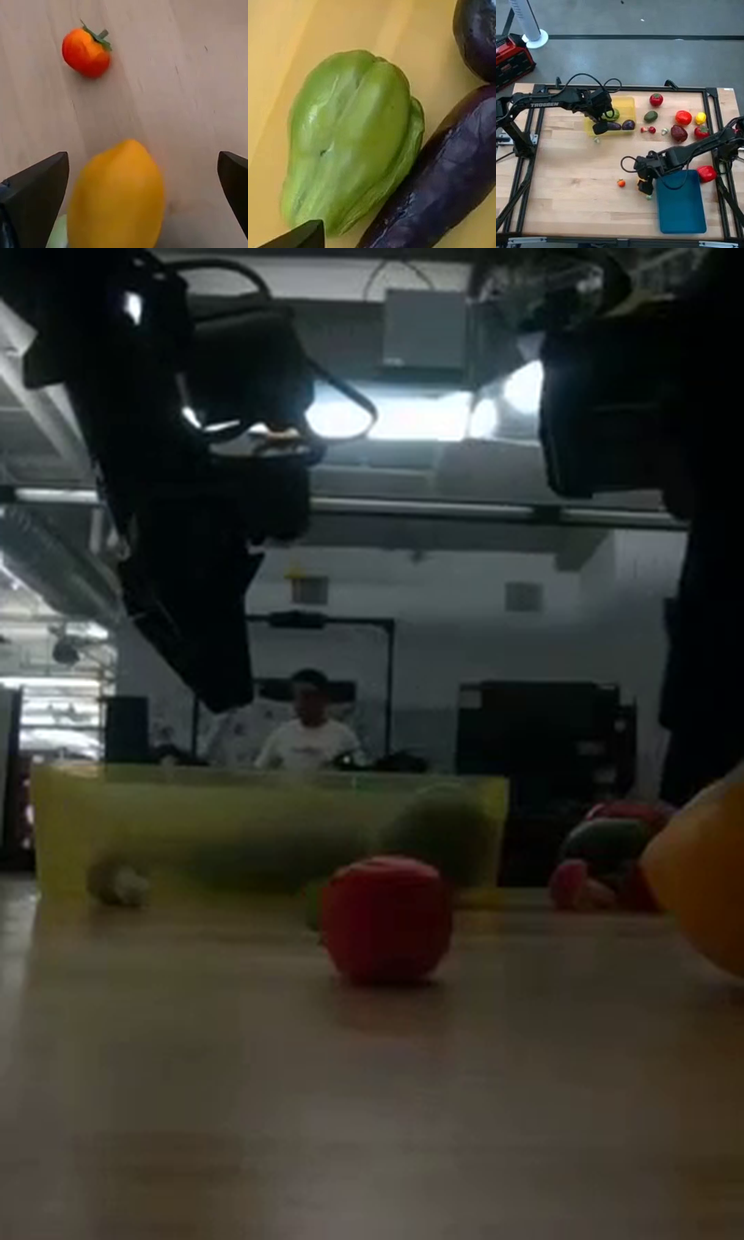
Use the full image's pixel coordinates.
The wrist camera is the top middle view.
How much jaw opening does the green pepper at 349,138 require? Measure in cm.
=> 6.5cm
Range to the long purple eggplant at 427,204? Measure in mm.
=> 181mm
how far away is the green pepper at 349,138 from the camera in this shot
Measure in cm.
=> 16.4cm
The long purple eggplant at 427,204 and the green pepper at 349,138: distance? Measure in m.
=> 0.053m
